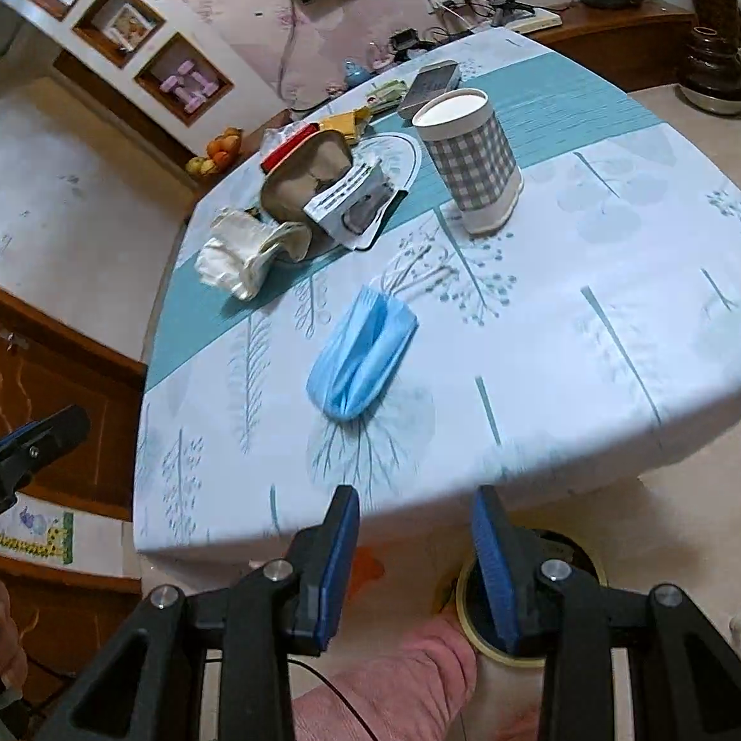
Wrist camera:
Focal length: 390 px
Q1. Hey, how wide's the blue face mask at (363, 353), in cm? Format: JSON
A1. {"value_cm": 4.8}

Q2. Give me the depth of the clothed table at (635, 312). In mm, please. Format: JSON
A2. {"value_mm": 190}

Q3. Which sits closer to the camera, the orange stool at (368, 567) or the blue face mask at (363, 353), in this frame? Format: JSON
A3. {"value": "blue face mask"}

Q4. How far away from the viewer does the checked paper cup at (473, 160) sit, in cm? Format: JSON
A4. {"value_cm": 21.1}

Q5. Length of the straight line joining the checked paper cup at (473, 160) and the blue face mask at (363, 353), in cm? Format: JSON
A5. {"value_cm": 14.4}

